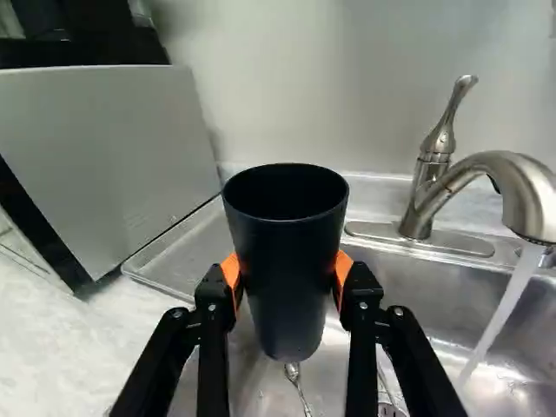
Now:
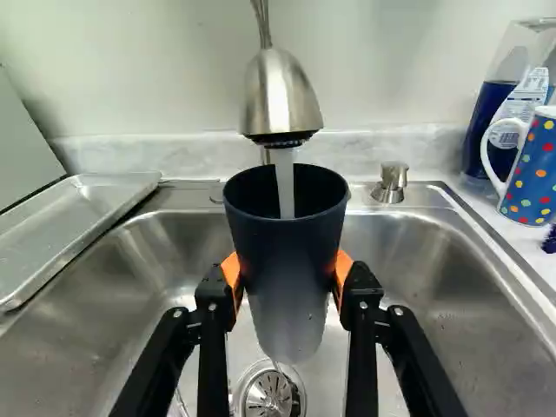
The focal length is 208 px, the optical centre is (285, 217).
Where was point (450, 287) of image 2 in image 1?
out of view
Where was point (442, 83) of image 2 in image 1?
out of view
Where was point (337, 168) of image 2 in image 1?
[475, 218]
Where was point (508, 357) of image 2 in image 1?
out of view
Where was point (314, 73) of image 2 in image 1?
[470, 130]
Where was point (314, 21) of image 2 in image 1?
[483, 87]
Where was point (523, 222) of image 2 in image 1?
out of view
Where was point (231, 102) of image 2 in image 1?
[375, 149]
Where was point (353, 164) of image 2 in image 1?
[494, 217]
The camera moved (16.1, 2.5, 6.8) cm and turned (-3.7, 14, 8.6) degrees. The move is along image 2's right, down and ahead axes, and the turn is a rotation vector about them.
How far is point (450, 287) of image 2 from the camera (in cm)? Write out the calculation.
Same point in image 1: out of view, so can't triangulate
Depth by eye: about 29.9 cm
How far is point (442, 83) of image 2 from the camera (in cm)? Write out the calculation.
Same point in image 1: out of view, so can't triangulate
Depth by eye: about 35.5 cm
